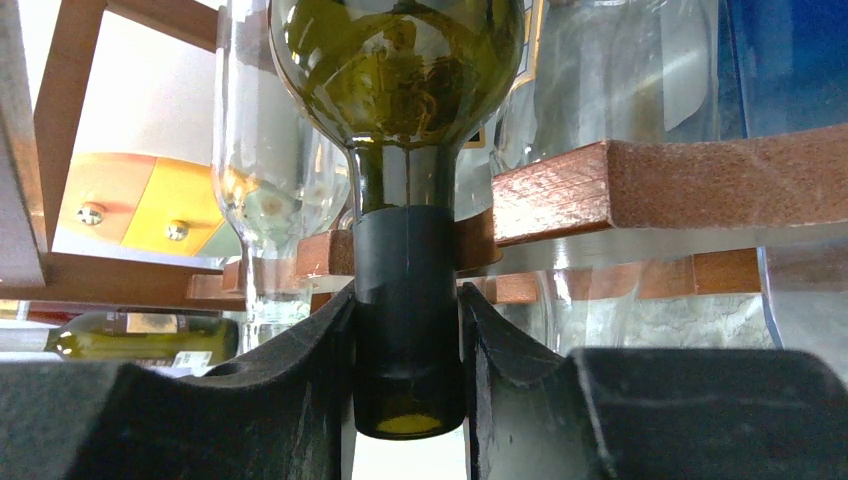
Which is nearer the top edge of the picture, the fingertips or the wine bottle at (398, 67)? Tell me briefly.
The wine bottle at (398, 67) is closer to the top edge than the fingertips.
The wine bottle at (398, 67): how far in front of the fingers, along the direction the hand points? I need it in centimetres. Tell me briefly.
Roughly 1.6 centimetres.
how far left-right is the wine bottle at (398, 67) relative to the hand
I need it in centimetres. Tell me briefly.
0.2 centimetres to the left, roughly.
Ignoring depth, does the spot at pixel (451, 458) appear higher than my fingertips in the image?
No.
